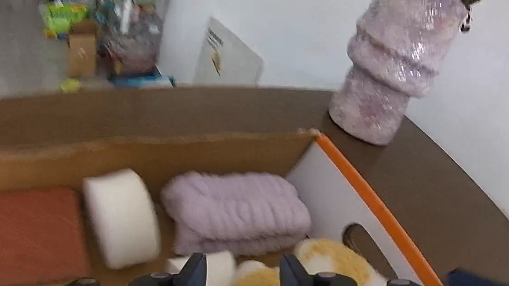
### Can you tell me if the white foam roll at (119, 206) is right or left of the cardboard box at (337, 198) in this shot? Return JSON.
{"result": "left"}

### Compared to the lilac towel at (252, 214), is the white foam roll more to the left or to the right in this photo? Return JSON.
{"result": "left"}

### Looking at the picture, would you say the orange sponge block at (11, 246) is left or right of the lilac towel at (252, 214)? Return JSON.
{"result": "left"}

